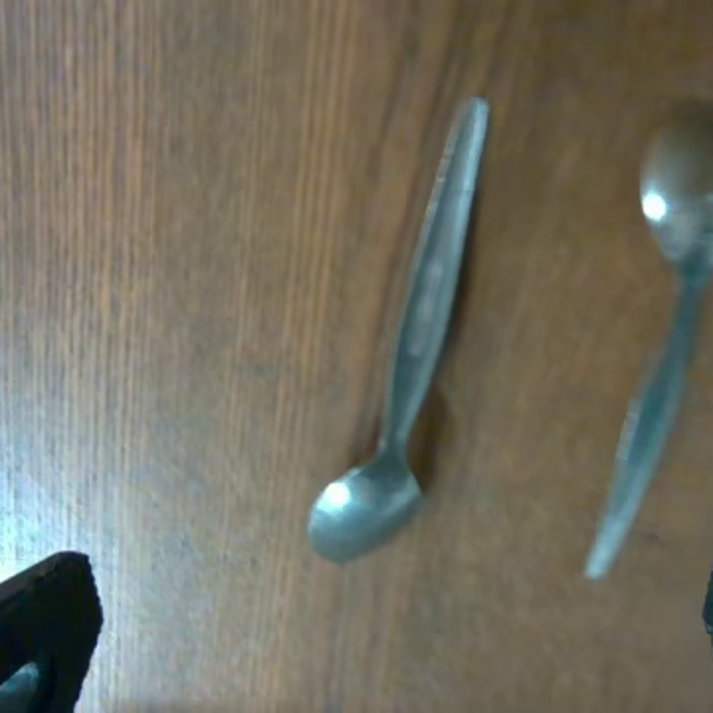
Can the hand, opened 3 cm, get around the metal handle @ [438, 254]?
yes
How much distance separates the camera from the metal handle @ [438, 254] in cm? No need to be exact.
16 cm
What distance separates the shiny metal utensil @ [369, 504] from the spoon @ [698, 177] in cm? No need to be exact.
12 cm
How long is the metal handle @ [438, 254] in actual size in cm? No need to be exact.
9 cm
